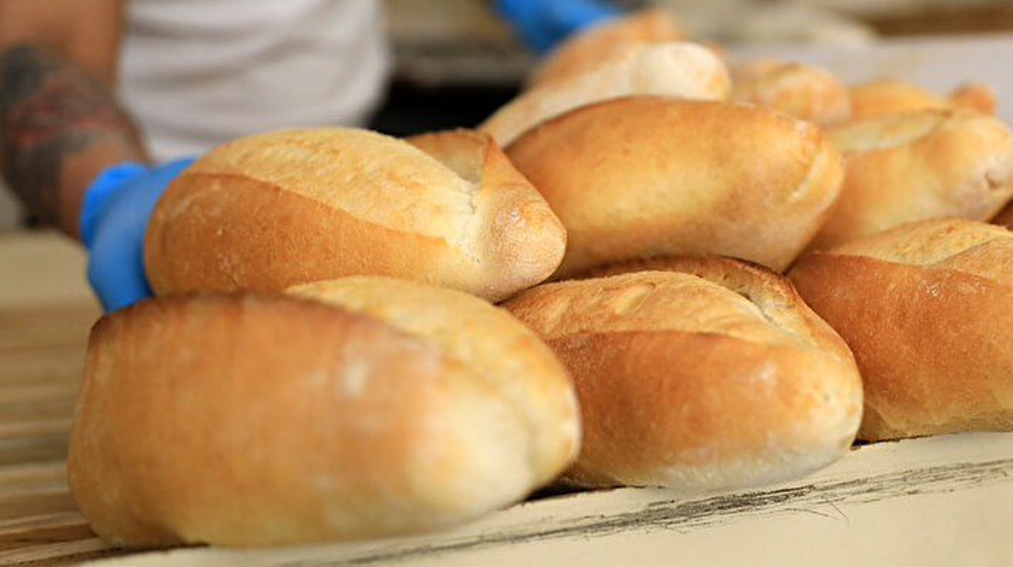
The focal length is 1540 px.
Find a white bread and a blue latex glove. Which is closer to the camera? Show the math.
White bread: pixel (312, 414), depth ≈ 52.6 cm
Blue latex glove: pixel (121, 228), depth ≈ 83.9 cm
Comparison: 52.6 < 83.9
Answer: white bread
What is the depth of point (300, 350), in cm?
53.4
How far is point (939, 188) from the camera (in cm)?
73.3
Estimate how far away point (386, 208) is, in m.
0.628
